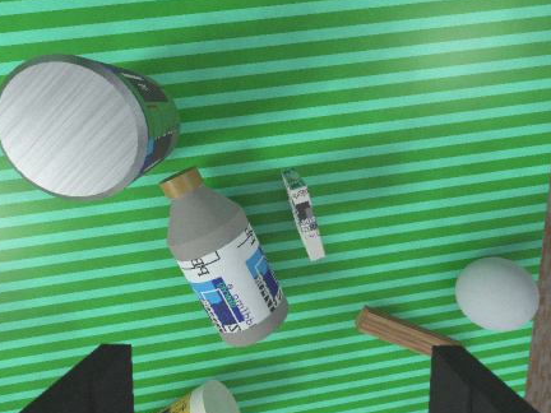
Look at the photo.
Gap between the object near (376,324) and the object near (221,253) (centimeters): 8.3
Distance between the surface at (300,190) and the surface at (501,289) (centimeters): 19.8
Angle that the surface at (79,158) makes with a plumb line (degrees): 90
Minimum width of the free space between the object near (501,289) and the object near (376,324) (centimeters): 3.9
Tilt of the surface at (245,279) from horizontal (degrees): 27
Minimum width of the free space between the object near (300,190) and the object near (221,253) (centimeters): 3.3
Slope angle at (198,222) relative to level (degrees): 35
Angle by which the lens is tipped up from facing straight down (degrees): 17
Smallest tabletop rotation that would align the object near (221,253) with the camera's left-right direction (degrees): 67
